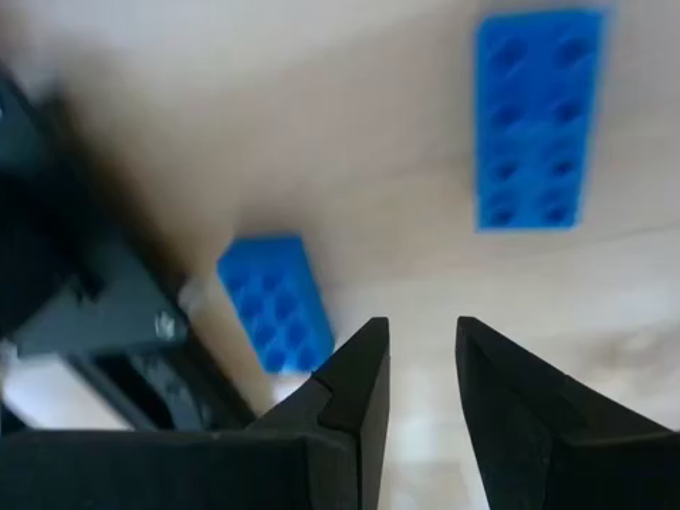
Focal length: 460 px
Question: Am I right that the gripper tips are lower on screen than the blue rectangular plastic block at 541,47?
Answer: yep

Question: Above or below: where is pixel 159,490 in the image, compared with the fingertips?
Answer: below

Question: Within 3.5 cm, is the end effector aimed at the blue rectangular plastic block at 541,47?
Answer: nope

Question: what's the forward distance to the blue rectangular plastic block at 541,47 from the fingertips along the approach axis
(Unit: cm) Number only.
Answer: 3.9

